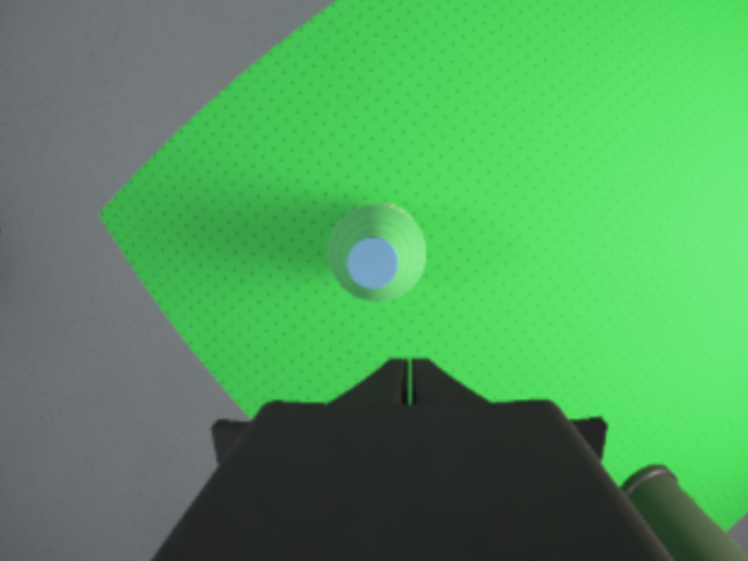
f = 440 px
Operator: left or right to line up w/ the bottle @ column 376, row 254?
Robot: left
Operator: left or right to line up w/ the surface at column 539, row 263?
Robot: right
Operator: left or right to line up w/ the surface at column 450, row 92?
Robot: right
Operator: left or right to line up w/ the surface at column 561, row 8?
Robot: right
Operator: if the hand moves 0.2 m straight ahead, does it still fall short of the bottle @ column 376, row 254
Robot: no
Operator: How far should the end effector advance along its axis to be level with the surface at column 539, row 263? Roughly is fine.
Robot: about 28 cm
